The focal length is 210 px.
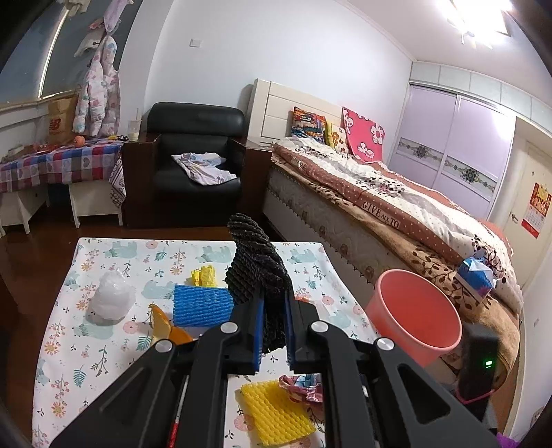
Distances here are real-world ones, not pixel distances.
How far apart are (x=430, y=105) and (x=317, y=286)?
10.992 ft

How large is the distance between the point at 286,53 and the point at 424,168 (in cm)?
231.6

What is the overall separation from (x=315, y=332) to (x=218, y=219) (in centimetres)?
132.4

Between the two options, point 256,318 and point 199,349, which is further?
point 256,318

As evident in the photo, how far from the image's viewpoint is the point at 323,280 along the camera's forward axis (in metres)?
0.393

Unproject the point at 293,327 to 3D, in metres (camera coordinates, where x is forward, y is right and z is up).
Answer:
(0.083, 0.008, -0.039)

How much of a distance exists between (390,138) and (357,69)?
119.0cm

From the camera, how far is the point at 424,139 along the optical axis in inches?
88.88

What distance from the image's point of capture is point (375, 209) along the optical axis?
2.497 feet

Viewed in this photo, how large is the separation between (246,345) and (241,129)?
1829 millimetres

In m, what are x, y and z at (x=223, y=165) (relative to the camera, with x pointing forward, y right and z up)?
(1.379, -0.351, 0.470)

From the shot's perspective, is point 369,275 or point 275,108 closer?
point 369,275

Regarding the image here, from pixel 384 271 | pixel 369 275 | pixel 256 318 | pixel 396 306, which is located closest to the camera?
pixel 256 318

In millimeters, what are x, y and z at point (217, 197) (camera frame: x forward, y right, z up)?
(1222, -341, 218)

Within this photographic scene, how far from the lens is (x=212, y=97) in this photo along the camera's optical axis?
1.499 metres

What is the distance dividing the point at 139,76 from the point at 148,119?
408mm

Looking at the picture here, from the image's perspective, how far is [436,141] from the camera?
208.8 centimetres

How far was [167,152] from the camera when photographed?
51.83 inches

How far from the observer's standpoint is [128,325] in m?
0.212

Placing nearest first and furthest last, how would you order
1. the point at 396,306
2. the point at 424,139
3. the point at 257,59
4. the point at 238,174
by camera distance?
the point at 396,306, the point at 238,174, the point at 257,59, the point at 424,139

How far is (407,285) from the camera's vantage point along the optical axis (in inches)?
16.36

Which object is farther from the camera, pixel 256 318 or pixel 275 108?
pixel 275 108

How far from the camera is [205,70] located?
1338 mm
